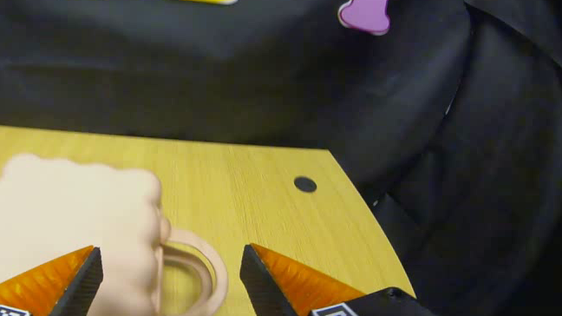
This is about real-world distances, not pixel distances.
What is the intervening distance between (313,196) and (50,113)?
0.606 m

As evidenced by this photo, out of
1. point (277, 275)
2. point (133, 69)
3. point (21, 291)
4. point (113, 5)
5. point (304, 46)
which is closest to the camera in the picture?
point (21, 291)

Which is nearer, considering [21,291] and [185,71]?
[21,291]

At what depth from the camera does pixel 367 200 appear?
864 millimetres

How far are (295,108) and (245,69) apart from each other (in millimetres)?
166

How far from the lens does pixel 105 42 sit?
0.385 metres

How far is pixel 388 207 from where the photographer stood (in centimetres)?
85.4

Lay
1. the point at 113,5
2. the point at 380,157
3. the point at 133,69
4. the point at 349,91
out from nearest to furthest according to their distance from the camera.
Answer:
the point at 113,5, the point at 133,69, the point at 349,91, the point at 380,157

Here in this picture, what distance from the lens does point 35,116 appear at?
41.1 centimetres

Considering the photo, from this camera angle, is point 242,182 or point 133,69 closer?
point 133,69

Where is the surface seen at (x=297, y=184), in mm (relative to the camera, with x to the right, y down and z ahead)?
(39, 64, 595)

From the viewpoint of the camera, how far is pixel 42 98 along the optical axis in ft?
1.292

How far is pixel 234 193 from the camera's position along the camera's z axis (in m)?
0.515

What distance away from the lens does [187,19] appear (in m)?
0.422

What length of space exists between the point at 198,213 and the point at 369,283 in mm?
347

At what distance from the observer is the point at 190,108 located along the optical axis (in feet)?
1.784

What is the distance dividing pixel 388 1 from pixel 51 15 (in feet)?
2.400

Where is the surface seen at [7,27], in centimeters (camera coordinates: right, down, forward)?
(-49.5, -29.2, 26.8)

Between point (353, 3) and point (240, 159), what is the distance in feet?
1.548

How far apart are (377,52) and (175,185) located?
57.8 cm

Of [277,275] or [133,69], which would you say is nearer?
[277,275]

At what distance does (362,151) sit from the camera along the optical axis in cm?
79.5

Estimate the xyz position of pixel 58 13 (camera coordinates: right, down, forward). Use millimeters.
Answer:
(-376, -306, 309)
